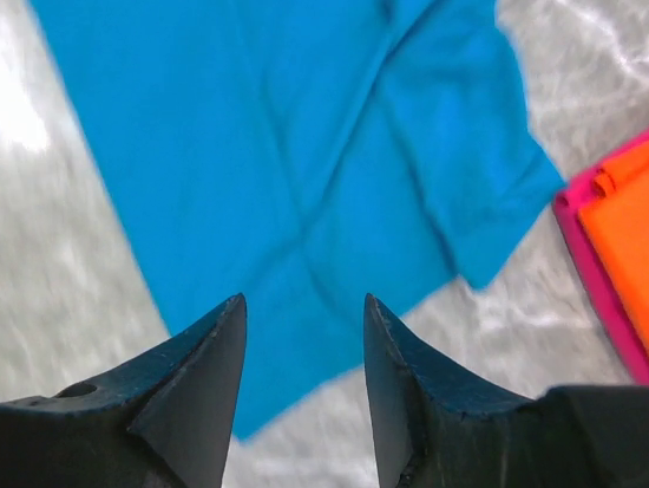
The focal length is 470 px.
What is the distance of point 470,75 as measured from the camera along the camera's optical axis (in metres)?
0.279

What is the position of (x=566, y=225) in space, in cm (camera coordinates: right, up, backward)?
(15.9, 1.2, -30.4)

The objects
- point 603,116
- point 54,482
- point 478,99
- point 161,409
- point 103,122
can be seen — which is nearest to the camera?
point 54,482

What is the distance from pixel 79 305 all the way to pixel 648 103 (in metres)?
0.381

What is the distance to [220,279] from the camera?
267mm

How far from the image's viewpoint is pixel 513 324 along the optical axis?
0.322 m

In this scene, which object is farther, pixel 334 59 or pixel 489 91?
pixel 489 91

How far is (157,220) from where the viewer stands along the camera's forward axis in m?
0.254

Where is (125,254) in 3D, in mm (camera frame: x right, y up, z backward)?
(-110, -6, -256)

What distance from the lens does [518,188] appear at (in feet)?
0.967

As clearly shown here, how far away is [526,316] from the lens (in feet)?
1.060

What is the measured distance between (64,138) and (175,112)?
5.8 centimetres

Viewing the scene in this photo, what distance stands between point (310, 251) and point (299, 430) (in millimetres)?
120

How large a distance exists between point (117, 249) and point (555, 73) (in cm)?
28.5

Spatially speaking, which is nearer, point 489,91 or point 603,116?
point 489,91

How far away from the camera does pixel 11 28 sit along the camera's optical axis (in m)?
0.224

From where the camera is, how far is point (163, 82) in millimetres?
242

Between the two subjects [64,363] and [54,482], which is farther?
[64,363]

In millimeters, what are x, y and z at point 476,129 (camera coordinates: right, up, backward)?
(92, 70, -284)

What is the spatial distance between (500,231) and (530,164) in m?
0.047

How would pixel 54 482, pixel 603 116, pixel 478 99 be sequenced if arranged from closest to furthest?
pixel 54 482, pixel 478 99, pixel 603 116

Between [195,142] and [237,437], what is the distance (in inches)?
7.21

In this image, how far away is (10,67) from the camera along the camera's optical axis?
22.7 centimetres
